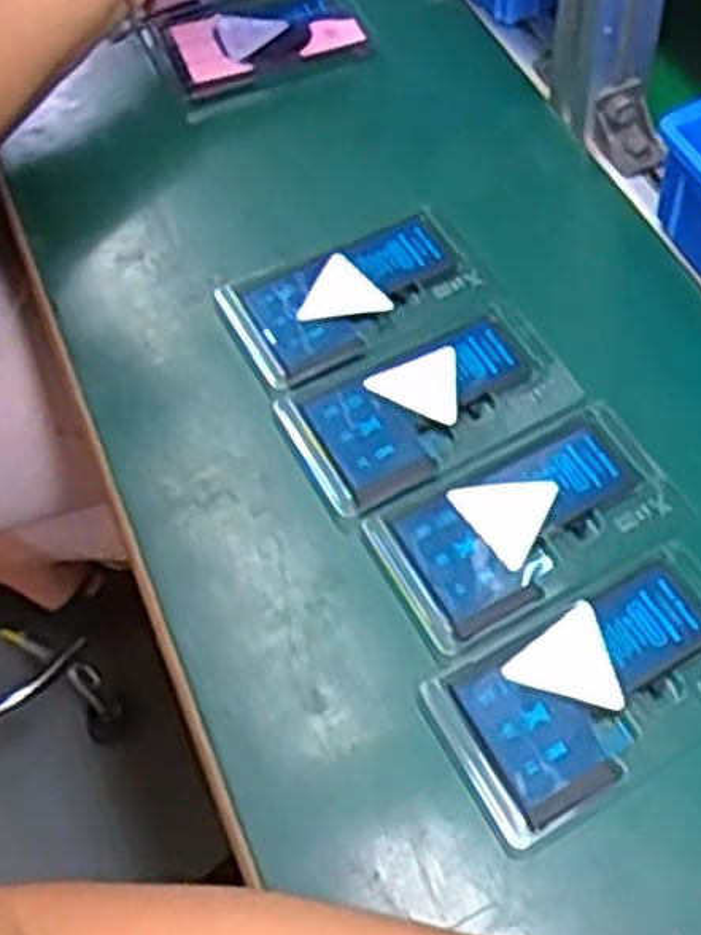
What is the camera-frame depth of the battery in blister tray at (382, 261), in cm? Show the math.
Edge pixels: (238, 342), (459, 261)
True size across the view ≈ 11.7 cm
Size in pixels = √((459 − 238)² + (342 − 261)²) = 235 px
Focal length ≈ 1190 px
Depth = focal length × true size / size in pixels = 1190 × 11.7 / 235 = 59.2 cm
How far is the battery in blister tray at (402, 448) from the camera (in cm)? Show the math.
Edge pixels: (306, 473), (548, 352)
True size across the view ≈ 12.4 cm
Size in pixels = √((548 − 306)² + (473 − 352)²) = 271 px
Depth = focal length × true size / size in pixels = 1190 × 12.4 / 271 = 54.5 cm
